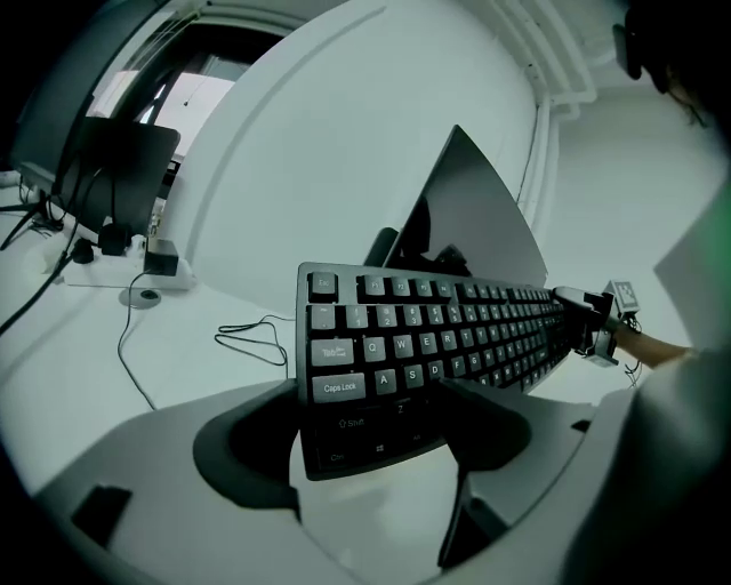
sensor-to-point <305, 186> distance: 34.5 centimetres
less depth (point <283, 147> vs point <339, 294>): Point <339, 294>
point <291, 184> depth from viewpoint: 33.2 centimetres
